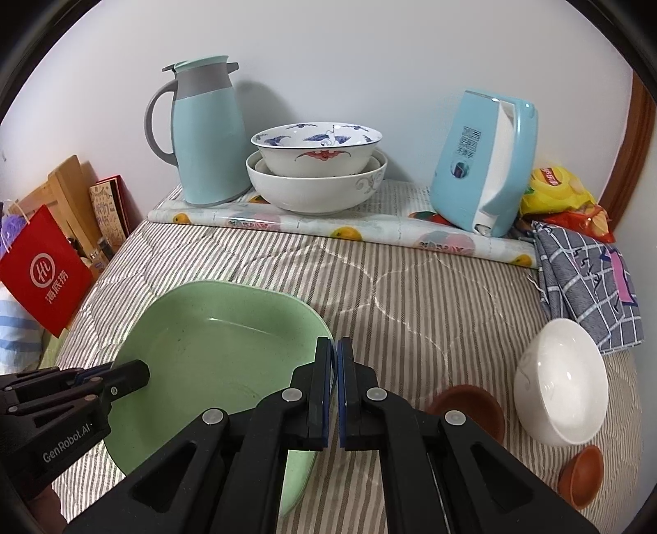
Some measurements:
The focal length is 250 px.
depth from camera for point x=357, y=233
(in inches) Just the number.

11.7

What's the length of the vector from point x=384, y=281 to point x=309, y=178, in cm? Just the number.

13.7

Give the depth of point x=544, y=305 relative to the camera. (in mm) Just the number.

244

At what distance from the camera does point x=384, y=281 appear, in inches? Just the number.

10.6

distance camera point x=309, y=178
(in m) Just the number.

0.252

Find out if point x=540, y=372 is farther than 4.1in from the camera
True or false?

True

